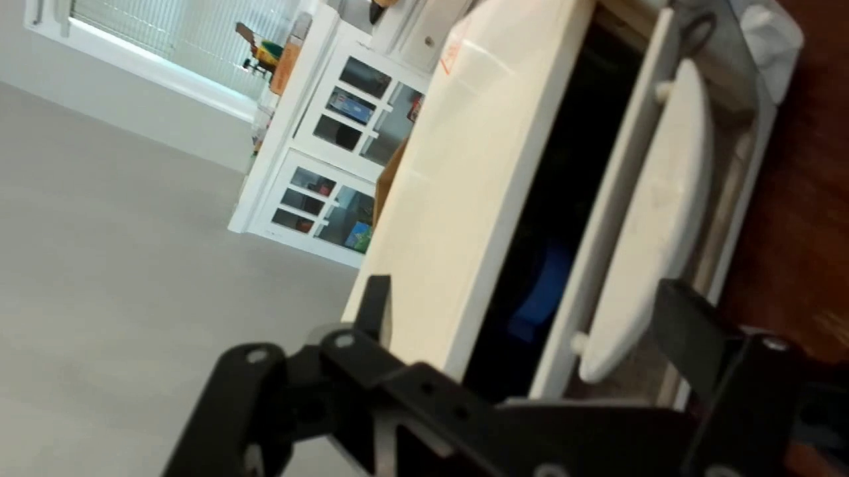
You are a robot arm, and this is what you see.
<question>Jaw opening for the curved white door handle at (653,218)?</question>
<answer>28 millimeters.</answer>
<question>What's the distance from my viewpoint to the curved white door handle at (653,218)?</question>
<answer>188 millimeters.</answer>
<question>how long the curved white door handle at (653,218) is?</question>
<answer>121 millimeters.</answer>
